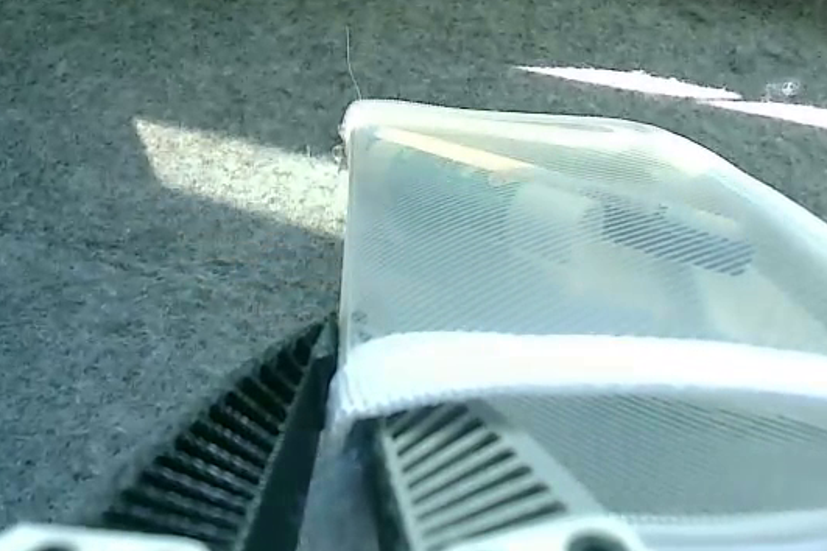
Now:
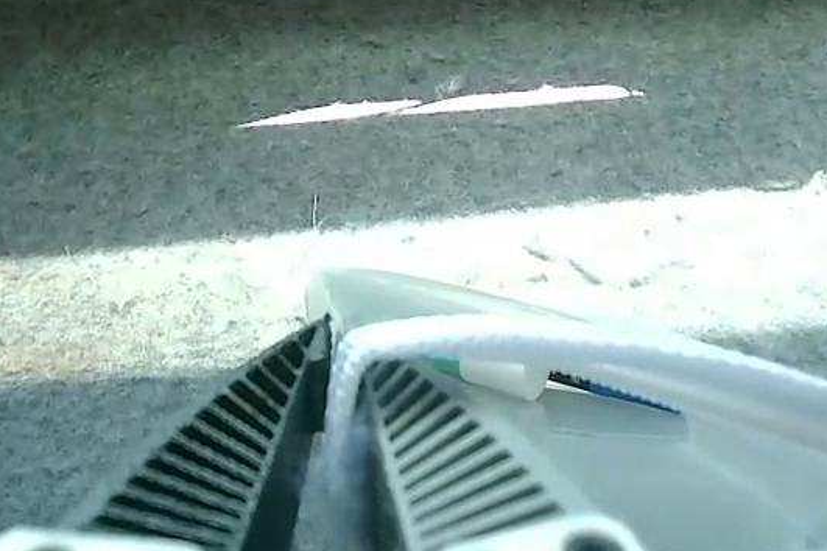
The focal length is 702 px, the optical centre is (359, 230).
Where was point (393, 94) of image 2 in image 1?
[708, 79]
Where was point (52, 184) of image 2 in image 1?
[306, 75]
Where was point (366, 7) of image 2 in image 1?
out of view
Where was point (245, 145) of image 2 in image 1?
[521, 91]
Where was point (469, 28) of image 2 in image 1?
[818, 27]
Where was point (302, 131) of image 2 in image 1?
[591, 93]
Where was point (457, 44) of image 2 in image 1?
[799, 41]
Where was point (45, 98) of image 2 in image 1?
out of view
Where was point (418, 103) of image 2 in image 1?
[737, 97]
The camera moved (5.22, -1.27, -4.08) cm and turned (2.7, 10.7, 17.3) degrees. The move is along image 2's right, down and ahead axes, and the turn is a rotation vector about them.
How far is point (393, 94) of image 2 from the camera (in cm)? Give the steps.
Same point in image 1: (708, 79)
Lens distortion: small
Without the rotation = (708, 79) rotated by (-2.7, -10.7, -17.3) degrees = (506, 51)
Parallax in x = 506 - 393 = 113 px
Pixels from centre = 506 - 359 = 147 px
Depth = (focal length * move right - pixels from centre * move ahead) / parallax = (702 * 5.22 - 147 * (-4.08)) / 113 = (3664.44 - (-599.76)) / 113 = 4264.2 / 113 = 37.7 cm
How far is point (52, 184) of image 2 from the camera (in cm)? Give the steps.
Same point in image 1: (306, 75)
Lens distortion: small
Without the rotation = (306, 75) rotated by (-2.7, -10.7, -17.3) degrees = (133, 147)
Parallax in x = 133 - 52 = 81 px
Pixels from centre = 133 - 359 = -226 px
Depth = (focal length * move right - pixels from centre * move ahead) / parallax = (702 * 5.22 - (-226) * (-4.08)) / 81 = (3664.44 - 922.08) / 81 = 2742.36 / 81 = 33.9 cm
